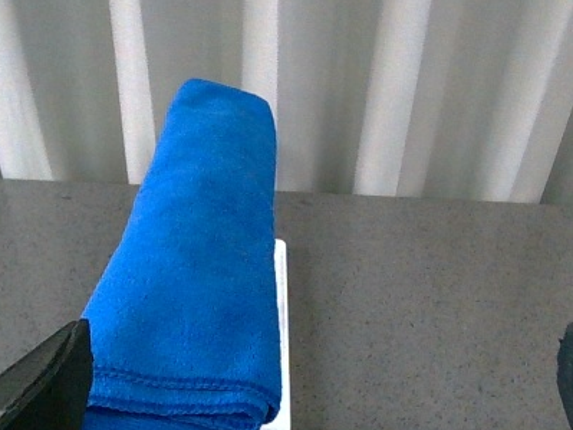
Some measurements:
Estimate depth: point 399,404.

439mm

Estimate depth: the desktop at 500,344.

505mm

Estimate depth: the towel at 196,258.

325mm

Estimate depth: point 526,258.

626mm

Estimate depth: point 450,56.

636mm

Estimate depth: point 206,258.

327mm

